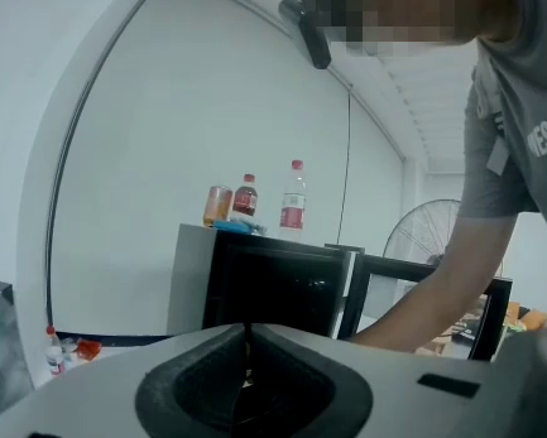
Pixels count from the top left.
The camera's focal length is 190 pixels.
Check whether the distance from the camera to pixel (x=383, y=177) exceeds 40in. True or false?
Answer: true
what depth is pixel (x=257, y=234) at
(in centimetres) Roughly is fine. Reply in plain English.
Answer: The estimated depth of pixel (x=257, y=234) from the camera is 40cm.
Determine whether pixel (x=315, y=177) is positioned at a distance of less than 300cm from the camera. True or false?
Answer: true
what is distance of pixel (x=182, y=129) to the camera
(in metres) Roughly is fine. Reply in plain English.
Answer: From where the picture was taken, pixel (x=182, y=129) is about 0.73m away.
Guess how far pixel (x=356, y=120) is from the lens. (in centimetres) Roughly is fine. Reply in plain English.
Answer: From where the picture was taken, pixel (x=356, y=120) is about 158cm away.
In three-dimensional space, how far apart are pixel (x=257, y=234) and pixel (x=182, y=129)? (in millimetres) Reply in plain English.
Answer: The distance separating pixel (x=257, y=234) and pixel (x=182, y=129) is roughly 647mm.
